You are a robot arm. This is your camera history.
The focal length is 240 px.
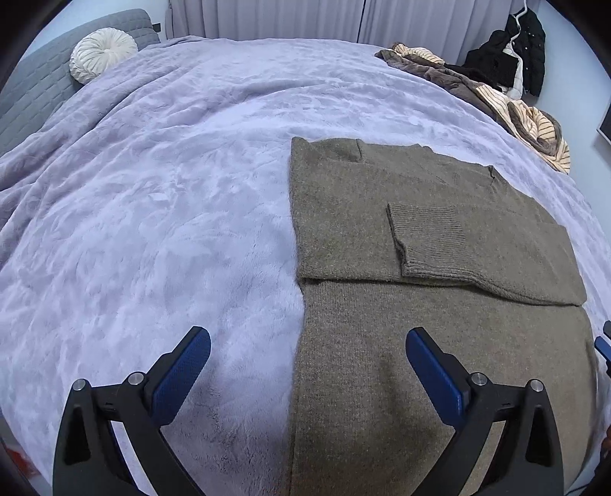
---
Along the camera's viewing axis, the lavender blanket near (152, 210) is 20 centimetres out.
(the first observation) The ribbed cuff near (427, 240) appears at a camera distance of 18 centimetres.
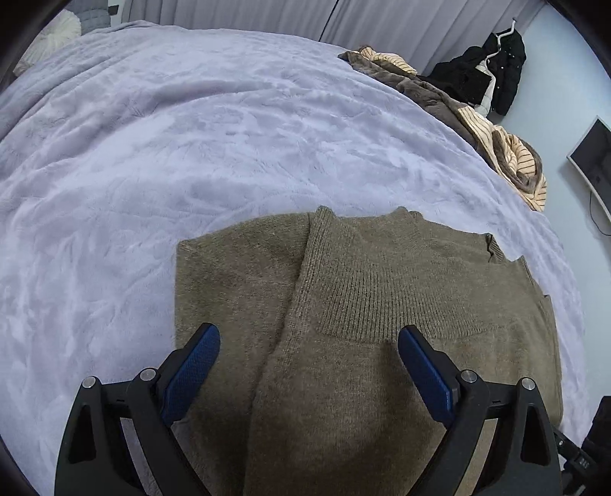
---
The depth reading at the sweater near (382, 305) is 14 centimetres.
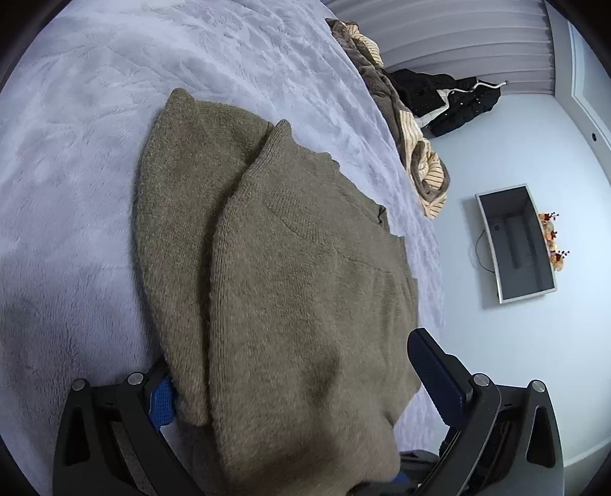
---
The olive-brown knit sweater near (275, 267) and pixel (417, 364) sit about 10 centimetres from each other.
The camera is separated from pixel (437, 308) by 58 centimetres.
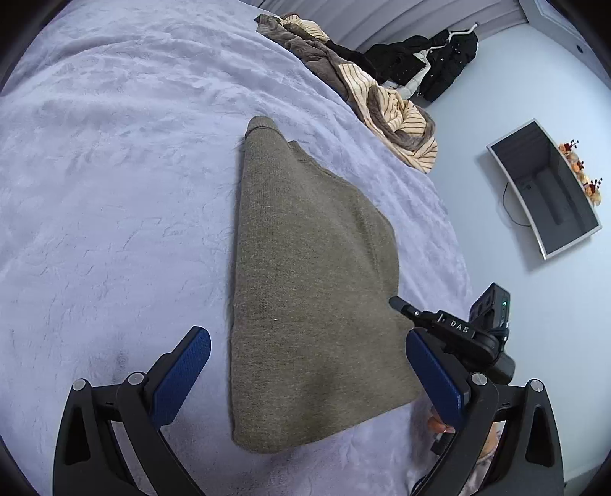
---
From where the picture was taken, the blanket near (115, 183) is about 14 centimetres away.
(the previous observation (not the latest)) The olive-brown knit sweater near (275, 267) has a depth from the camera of 14 centimetres.
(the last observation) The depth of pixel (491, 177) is 101 centimetres.
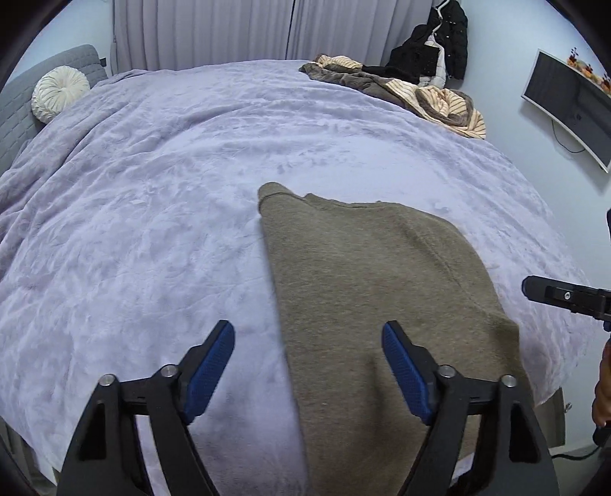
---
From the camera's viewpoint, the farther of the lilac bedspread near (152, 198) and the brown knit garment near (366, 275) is the lilac bedspread.
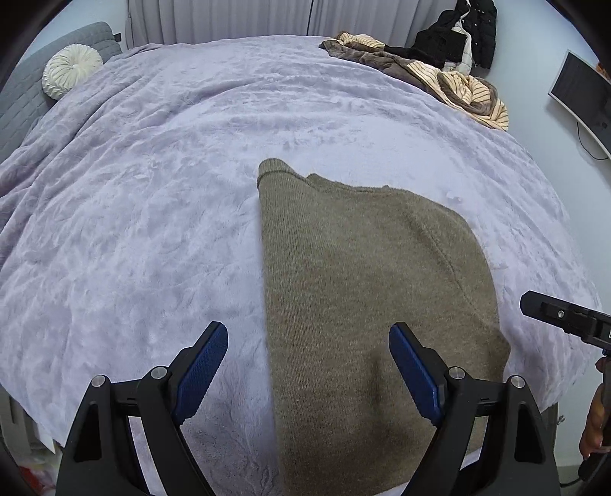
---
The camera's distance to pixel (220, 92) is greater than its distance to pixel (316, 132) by 6 centimetres.
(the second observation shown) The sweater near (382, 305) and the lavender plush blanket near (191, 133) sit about 21 centimetres from each other.
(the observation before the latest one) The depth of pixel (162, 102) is 54 centimetres.
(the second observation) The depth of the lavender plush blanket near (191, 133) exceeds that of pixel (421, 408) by 8 centimetres.
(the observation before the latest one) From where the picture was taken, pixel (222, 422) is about 14 centimetres away.
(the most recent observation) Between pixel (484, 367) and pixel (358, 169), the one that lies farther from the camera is pixel (358, 169).
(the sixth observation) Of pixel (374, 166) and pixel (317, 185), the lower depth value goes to pixel (317, 185).
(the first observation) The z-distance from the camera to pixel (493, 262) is 17 centimetres.
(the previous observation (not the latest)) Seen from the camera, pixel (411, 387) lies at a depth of 8 centimetres.
